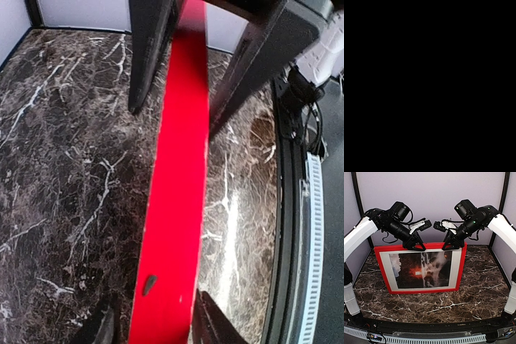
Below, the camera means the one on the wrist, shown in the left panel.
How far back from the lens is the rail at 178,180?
0.093 m
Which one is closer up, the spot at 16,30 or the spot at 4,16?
The spot at 4,16
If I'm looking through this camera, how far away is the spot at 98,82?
0.515 m
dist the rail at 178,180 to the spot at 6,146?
0.481 m
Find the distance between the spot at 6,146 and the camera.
0.426 m
